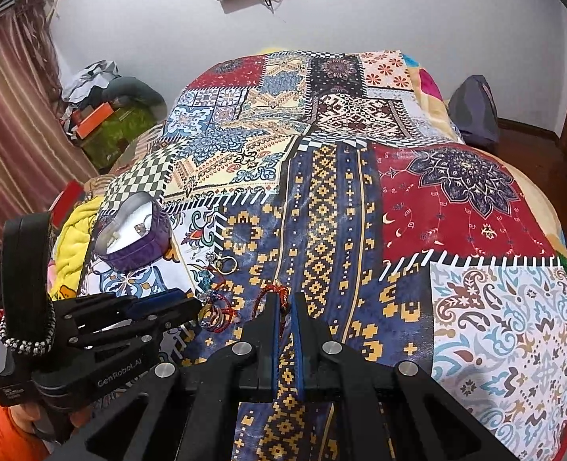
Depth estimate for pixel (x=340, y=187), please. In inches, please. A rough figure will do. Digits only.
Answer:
9
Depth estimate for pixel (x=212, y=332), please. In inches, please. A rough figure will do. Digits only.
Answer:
7
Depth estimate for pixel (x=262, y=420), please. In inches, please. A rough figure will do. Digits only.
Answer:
5
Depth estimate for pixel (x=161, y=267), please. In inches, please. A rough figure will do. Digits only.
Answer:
9
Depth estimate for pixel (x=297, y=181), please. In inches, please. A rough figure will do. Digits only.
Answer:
9
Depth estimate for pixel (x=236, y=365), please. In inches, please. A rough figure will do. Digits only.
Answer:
3
